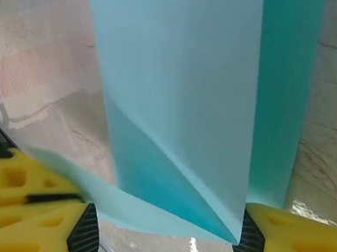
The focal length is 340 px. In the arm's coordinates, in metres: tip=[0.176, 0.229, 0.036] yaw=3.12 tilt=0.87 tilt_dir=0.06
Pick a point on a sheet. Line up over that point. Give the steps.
Sheet: pixel (181, 38)
Where the gripper would land: (234, 171)
Gap right in the picture ≈ -0.025 m
Gap up in the picture ≈ 0.038 m
Picture right, in the arm's axes = (cos(yaw), sin(yaw)) = (cos(3.12), sin(3.12)) = (-1.000, 0.022)
Picture up, in the arm's axes = (-sin(yaw), cos(yaw)) = (-0.022, -1.000)
Move = gap right × picture right + gap up × picture up = -0.025 × (-1.000, 0.022) + 0.038 × (-0.022, -1.000) = (0.024, -0.039) m
New position = tip + move = (0.176, 0.229) + (0.024, -0.039) = (0.200, 0.190) m
Distance to move = √(0.024² + (-0.039)²) = 0.046 m
Lined up before the move (within 0.02 m)? 0.046 ≥ 0.02, so no
